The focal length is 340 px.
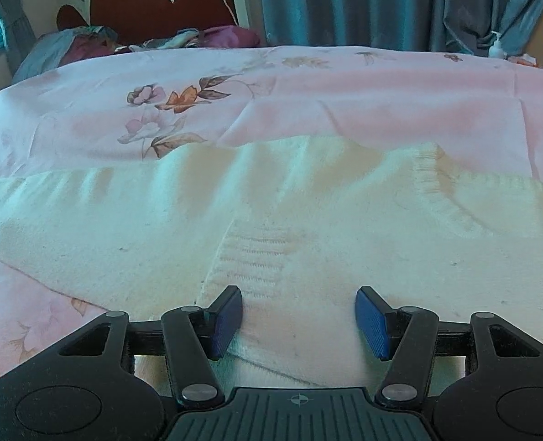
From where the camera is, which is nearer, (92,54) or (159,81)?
(159,81)

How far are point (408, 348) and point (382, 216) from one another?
122 millimetres

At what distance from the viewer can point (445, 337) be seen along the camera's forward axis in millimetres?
84

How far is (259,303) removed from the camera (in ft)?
0.534

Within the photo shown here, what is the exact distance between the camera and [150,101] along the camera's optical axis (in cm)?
33.0

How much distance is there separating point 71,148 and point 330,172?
272 mm

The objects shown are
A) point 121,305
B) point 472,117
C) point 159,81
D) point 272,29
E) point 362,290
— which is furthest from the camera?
point 272,29

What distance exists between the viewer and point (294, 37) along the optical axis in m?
1.338

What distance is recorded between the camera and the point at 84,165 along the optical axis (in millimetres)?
287

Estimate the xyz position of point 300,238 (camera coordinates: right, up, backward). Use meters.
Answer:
(0.016, -0.010, -0.185)

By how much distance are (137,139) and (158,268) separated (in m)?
0.155

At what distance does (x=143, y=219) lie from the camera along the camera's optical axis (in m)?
0.222

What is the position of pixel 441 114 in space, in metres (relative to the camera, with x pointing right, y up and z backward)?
(0.137, 0.087, -0.242)

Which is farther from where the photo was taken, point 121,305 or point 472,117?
point 472,117

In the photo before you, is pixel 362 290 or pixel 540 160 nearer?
pixel 362 290

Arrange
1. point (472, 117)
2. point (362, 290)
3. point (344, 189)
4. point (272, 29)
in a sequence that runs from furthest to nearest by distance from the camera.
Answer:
point (272, 29)
point (472, 117)
point (344, 189)
point (362, 290)

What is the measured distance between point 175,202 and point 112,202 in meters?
0.061

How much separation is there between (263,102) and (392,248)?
0.600 ft

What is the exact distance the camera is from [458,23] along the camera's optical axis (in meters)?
1.022

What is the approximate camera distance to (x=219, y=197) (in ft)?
0.720

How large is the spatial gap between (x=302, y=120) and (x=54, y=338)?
23.6cm

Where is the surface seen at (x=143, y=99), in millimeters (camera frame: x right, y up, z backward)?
(-141, 130, -336)

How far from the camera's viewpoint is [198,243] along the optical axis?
19.8 cm
